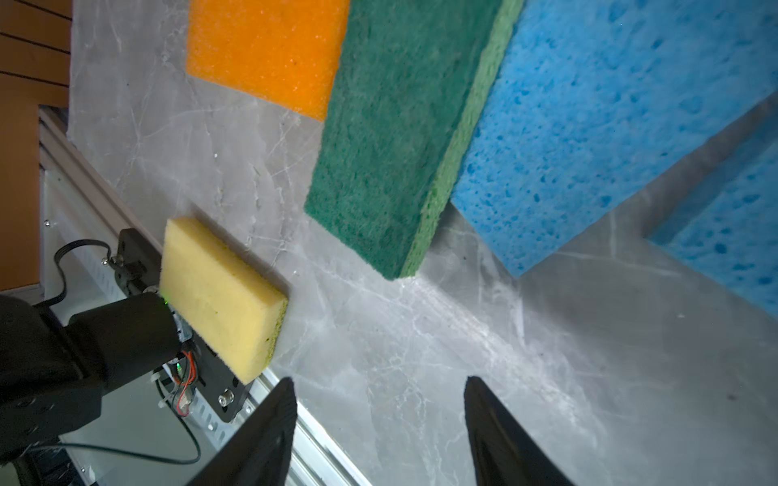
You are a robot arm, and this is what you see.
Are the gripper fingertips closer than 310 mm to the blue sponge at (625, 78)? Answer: yes
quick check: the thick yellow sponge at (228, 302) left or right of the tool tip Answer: left
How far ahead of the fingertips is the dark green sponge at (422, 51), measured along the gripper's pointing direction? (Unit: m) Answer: 0.058 m
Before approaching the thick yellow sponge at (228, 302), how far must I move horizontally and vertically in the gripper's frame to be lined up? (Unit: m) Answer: left 0.105 m / down 0.039 m
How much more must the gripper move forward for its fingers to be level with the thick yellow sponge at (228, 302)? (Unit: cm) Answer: 9.2 cm
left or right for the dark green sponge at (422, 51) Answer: right
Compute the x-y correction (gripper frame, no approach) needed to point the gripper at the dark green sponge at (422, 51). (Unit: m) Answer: right 0.018 m / up 0.099 m
